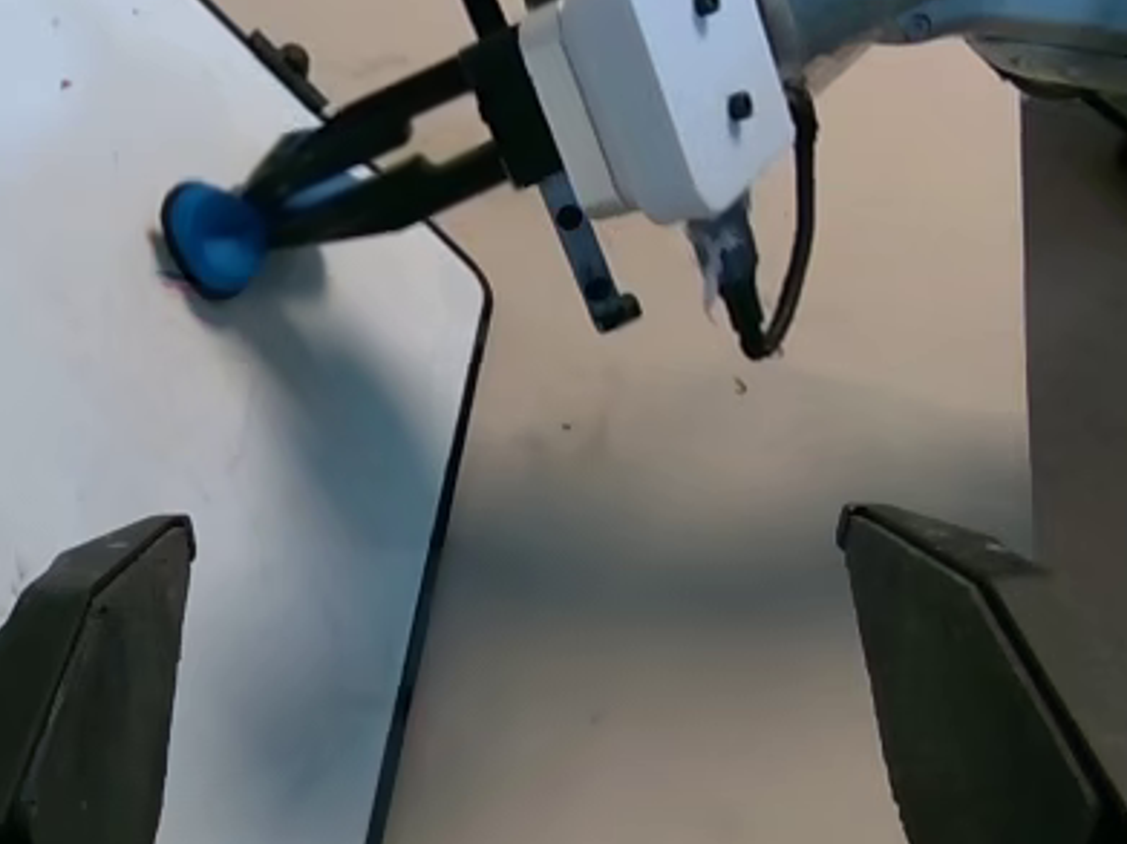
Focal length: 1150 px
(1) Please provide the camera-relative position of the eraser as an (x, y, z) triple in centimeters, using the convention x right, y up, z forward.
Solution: (-2.7, 3.3, 13.6)
